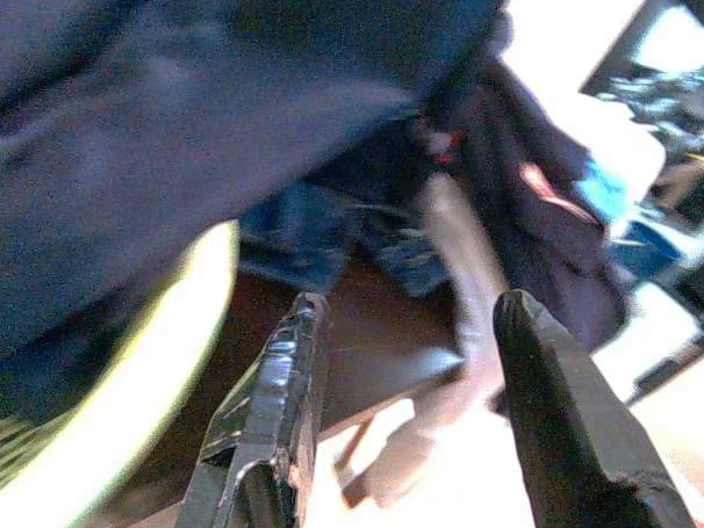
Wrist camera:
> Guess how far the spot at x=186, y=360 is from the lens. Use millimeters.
110 mm
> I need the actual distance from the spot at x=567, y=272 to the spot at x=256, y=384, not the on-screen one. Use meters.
0.34 m
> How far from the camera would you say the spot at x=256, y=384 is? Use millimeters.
73 mm
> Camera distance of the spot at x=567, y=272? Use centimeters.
36 cm
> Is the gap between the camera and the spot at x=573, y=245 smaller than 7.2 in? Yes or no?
No
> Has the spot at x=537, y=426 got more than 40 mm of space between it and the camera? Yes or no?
Yes
